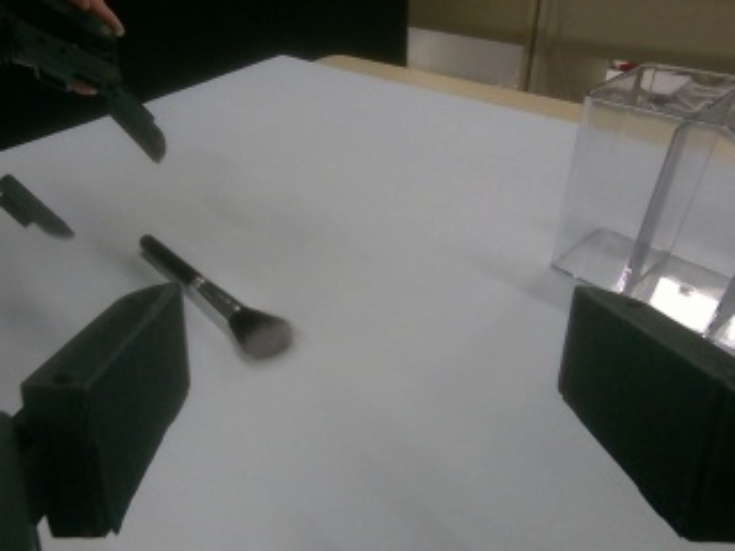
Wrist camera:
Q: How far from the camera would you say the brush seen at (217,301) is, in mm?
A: 278
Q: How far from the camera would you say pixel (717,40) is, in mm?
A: 1391
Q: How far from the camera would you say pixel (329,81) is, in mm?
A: 575
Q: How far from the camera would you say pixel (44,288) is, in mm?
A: 310
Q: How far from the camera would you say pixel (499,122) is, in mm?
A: 460
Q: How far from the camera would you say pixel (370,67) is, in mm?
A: 685
